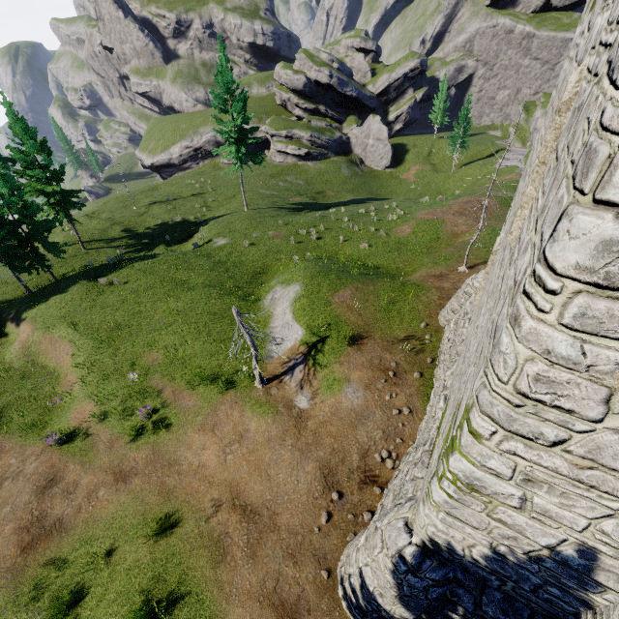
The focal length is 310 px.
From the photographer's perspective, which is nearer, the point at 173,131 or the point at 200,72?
the point at 173,131

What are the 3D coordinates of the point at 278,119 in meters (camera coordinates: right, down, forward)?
(-5.52, -33.37, 54.34)

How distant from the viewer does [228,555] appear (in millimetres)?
10086

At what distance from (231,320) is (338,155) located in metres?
49.4

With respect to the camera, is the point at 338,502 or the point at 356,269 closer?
the point at 338,502

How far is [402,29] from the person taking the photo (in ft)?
255

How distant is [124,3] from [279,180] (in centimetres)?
5214

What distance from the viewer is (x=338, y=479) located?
446 inches

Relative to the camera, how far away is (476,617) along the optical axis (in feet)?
21.2

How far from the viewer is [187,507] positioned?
1148cm

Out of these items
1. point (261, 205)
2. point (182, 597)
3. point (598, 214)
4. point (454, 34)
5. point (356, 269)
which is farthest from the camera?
point (454, 34)

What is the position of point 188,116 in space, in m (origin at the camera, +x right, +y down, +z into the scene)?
(-24.40, -38.79, 62.22)

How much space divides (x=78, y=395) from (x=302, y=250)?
17761 millimetres

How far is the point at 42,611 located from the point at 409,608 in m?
11.4

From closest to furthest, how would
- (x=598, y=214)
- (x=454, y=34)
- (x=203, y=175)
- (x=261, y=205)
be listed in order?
(x=598, y=214) < (x=261, y=205) < (x=203, y=175) < (x=454, y=34)

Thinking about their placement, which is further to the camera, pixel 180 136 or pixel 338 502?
pixel 180 136

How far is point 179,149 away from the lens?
2265 inches

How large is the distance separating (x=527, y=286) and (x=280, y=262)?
22.7 metres

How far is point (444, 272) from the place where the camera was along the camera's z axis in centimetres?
1895

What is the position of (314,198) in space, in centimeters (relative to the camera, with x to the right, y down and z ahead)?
(77, -1608, 4494)

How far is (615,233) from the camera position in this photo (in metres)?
2.23

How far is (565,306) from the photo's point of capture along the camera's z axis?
8.79 ft

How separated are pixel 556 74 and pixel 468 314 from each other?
234 feet
